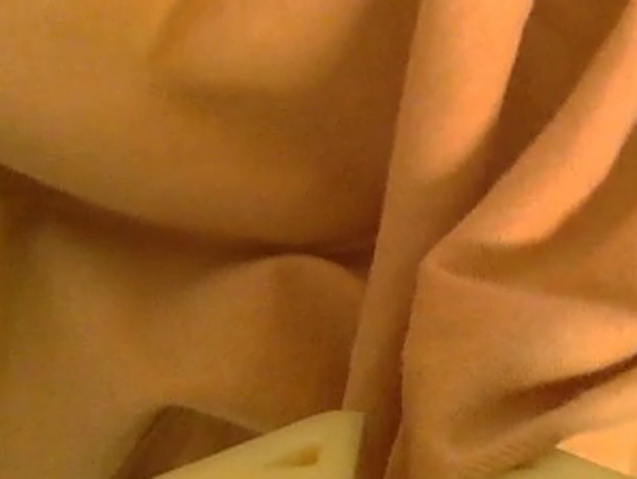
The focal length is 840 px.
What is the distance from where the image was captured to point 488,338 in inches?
3.29

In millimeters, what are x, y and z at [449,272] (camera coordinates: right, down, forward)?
(14, 3, 87)

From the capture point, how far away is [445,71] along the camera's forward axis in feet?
0.328

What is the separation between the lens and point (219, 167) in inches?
4.69

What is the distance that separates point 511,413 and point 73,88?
0.223 feet

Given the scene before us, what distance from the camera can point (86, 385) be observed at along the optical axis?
11.7 cm

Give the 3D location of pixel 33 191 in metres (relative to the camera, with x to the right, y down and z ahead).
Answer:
(-0.041, -0.007, 0.124)

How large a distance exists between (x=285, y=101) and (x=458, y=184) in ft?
0.095

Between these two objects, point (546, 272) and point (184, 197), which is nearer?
point (546, 272)

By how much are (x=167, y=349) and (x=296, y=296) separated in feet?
0.060

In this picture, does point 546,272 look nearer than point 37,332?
Yes

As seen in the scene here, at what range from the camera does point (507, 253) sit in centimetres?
9.1

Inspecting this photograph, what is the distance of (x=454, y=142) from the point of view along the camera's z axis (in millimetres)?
99

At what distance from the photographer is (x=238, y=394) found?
0.114 meters

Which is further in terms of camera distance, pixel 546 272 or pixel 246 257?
pixel 246 257

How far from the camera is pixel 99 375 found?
11.7 cm

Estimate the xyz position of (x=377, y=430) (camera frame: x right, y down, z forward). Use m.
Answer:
(0.007, 0.021, 0.095)

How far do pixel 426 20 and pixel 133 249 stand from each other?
5.4cm

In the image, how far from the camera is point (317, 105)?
11.6cm
